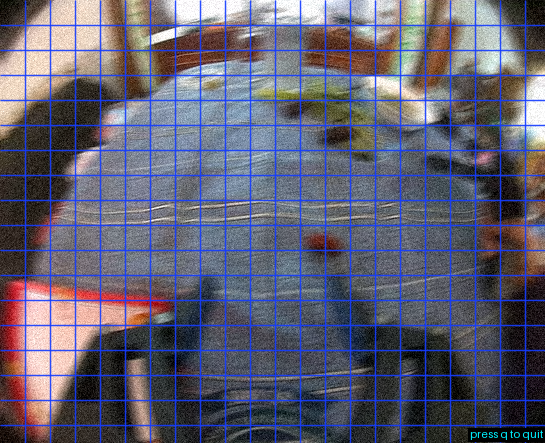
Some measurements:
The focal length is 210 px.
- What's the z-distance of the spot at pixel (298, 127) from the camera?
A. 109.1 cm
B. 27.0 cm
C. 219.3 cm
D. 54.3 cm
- B. 27.0 cm
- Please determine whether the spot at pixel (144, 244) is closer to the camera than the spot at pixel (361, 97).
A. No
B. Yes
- B. Yes
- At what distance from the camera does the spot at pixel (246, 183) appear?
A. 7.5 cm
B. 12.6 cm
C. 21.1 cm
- C. 21.1 cm
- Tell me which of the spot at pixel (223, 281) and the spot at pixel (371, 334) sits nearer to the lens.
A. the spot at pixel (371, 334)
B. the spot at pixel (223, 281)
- A. the spot at pixel (371, 334)
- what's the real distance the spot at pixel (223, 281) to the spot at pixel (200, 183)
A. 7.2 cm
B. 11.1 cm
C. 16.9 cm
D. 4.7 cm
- B. 11.1 cm
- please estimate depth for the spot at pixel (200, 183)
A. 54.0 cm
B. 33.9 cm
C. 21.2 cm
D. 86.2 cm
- C. 21.2 cm
